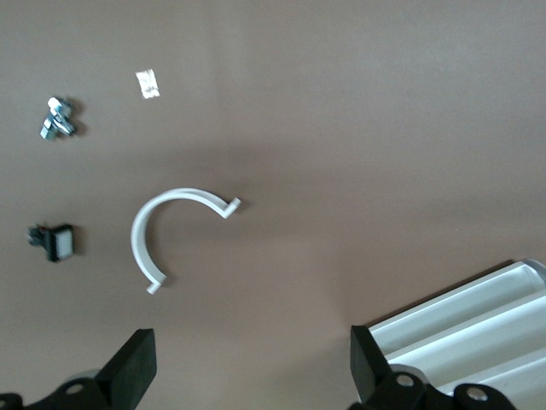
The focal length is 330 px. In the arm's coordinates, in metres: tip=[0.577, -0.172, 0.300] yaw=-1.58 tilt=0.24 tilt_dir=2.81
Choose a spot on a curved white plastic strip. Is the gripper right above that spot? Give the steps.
Curved white plastic strip: at (223, 208)
Where the gripper would land: (284, 184)
Offset right in the image: about -0.083 m
Offset up in the image: about -0.029 m
Image right, in the arm's axes = (cos(yaw), sin(yaw)) = (cos(-1.58), sin(-1.58)) = (-0.009, -1.000)
Image up, in the arm's axes = (-sin(yaw), cos(yaw)) = (1.000, -0.009)
Move = offset right * image right + offset up * image up = -0.083 * (-0.009, -1.000) + (-0.029) * (1.000, -0.009) = (-0.028, 0.083) m
Goal = tip + move = (0.577, -0.172) + (-0.028, 0.083) = (0.549, -0.089) m
Distance to move = sqrt((-0.028)^2 + 0.083^2) = 0.088 m
Lined up (within 0.02 m)? 0.088 >= 0.02, so no
